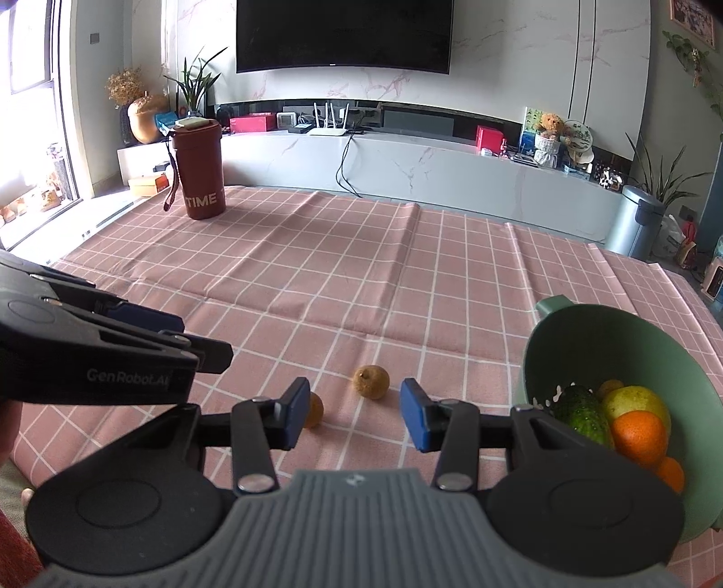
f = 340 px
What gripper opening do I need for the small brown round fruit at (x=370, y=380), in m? 0.027 meters
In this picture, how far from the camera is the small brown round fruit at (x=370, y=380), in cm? 24.3 centimeters
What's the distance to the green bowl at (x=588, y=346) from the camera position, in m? 0.231 meters
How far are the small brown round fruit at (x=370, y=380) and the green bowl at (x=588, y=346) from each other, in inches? 7.2 inches
